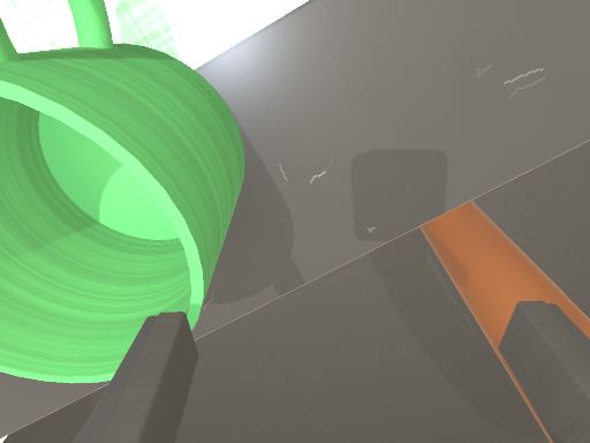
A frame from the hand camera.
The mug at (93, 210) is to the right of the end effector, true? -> nope
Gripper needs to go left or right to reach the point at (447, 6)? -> right
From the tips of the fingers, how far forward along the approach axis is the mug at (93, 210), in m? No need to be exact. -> 0.08 m
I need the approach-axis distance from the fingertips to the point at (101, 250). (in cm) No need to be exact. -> 6 cm
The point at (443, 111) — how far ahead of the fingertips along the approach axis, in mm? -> 88 mm
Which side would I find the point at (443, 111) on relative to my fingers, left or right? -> right
